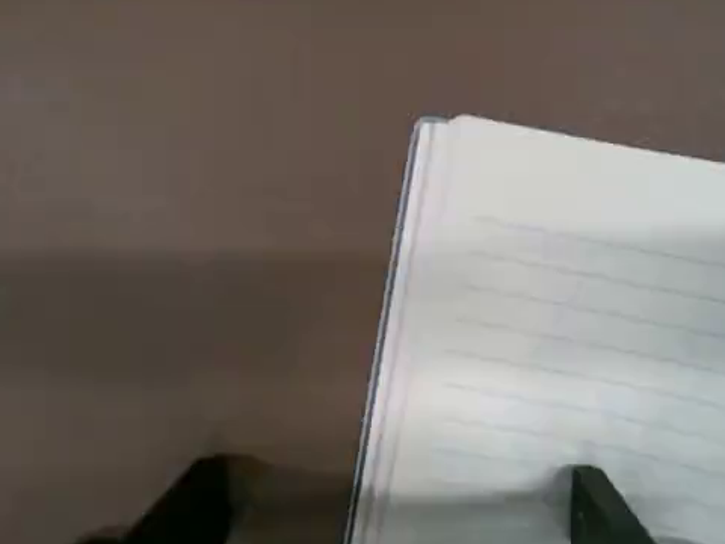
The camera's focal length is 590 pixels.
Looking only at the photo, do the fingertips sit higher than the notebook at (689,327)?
no
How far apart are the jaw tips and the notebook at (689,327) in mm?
81
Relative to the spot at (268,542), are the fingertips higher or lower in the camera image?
higher
